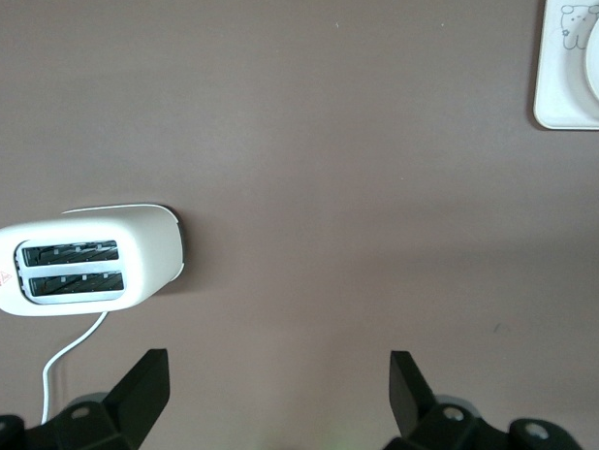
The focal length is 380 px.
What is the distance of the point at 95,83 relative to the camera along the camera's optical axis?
2.011 feet

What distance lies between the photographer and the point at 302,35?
1.944 ft

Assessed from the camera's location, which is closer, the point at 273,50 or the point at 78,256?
the point at 78,256

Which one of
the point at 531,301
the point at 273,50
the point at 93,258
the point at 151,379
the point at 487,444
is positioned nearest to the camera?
the point at 487,444

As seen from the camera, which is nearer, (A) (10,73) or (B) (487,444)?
(B) (487,444)

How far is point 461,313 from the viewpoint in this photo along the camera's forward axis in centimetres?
65.3

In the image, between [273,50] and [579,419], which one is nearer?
[273,50]

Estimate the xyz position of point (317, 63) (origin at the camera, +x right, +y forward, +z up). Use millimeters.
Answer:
(29, 598, 256)

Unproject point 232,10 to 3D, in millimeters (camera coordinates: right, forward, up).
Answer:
(-105, 590, 336)

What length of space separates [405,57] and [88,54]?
507 millimetres

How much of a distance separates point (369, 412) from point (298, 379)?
148 millimetres

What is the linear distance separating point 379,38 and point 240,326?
1.748ft

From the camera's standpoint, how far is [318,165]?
62.2 centimetres

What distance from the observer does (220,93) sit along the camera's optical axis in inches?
23.99

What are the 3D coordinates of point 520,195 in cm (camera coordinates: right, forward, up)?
(36.8, 62.0, 4.9)

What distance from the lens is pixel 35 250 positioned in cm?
50.8

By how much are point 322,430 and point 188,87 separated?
0.652 m

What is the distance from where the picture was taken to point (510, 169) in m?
0.614

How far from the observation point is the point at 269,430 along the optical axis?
0.699 metres

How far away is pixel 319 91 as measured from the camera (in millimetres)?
605

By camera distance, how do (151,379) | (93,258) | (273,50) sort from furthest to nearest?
1. (273,50)
2. (93,258)
3. (151,379)

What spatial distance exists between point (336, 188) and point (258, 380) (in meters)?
0.377

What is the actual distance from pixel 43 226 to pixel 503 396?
79.9 centimetres
